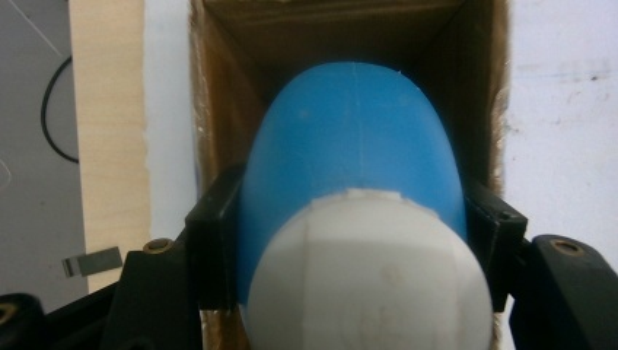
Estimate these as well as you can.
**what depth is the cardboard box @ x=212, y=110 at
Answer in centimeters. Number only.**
11.3

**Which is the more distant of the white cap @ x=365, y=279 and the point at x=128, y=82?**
point at x=128, y=82

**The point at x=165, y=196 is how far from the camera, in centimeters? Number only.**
28.6

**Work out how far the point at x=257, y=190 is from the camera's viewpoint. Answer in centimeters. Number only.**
7.7

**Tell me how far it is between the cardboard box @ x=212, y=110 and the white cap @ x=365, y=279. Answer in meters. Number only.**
0.084

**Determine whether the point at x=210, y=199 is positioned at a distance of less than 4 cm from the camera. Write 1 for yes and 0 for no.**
0

